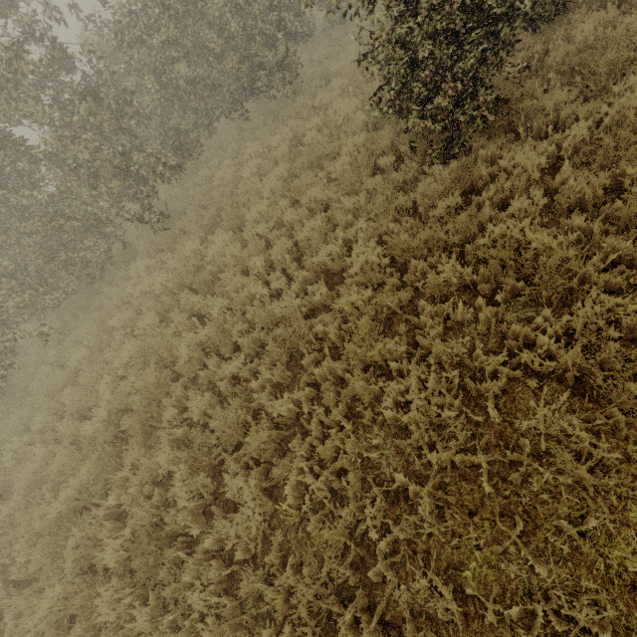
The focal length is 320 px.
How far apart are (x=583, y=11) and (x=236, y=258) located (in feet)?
26.1

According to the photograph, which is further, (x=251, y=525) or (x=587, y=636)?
(x=251, y=525)

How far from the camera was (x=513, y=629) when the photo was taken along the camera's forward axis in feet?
9.13

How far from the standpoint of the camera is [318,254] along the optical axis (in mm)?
6223

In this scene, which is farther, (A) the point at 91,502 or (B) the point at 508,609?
(A) the point at 91,502

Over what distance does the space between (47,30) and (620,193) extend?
12.5 metres

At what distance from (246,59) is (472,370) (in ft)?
37.0

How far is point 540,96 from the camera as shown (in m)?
5.44

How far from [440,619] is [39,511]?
23.0 ft

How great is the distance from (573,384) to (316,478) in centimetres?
326

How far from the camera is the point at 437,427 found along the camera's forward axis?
3.90m

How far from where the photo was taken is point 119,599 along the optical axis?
4402mm

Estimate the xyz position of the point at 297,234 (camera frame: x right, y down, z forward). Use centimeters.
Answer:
(-46, -181, 686)

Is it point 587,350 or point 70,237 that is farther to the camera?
point 70,237

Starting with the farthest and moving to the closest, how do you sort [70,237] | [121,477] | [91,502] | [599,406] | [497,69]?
[70,237], [91,502], [121,477], [497,69], [599,406]

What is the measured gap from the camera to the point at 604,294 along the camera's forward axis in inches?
145

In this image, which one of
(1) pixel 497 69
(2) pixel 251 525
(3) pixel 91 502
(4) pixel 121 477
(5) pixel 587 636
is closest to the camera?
(5) pixel 587 636

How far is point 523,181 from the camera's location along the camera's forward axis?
4.61 m

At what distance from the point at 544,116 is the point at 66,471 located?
425 inches

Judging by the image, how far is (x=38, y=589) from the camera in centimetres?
523

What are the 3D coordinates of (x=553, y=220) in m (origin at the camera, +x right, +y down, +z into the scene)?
(3.40, -1.42, 4.61)

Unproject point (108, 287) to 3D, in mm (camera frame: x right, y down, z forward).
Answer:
(-6624, -991, 10070)

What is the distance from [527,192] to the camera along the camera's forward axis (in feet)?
15.5
